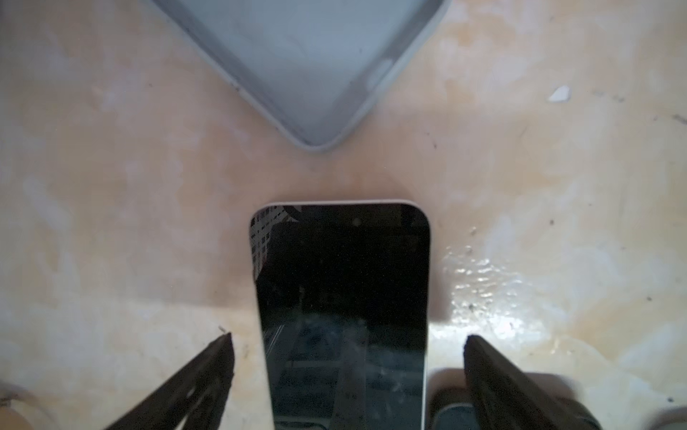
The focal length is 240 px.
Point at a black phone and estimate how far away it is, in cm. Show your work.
Pixel: (342, 298)
Edge pixels: (259, 316), (427, 316)
Apparent span = 427 - 259 = 168 px
Real span ≈ 7.6 cm
Distance from the camera = focal length · real span / apparent span = 240 · 7.6 / 168 = 10.9 cm
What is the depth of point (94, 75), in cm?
9.6
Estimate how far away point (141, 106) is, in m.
0.097
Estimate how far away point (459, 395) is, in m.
0.111
